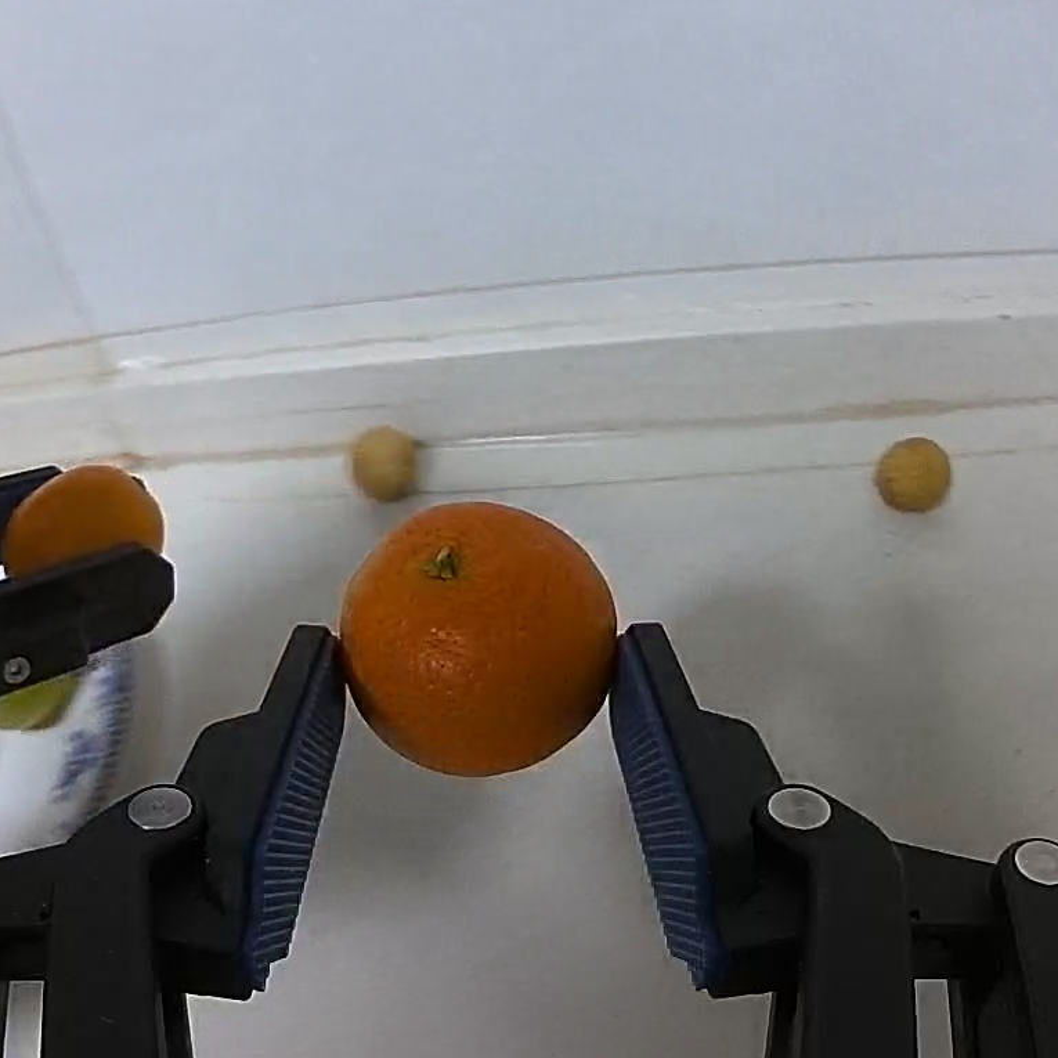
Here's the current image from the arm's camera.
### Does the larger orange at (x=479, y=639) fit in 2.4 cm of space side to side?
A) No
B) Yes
A

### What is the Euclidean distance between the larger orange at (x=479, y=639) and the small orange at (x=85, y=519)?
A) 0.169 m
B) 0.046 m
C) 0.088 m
C

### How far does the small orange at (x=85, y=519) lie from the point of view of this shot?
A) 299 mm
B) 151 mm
B

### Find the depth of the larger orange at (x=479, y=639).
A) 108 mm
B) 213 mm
A

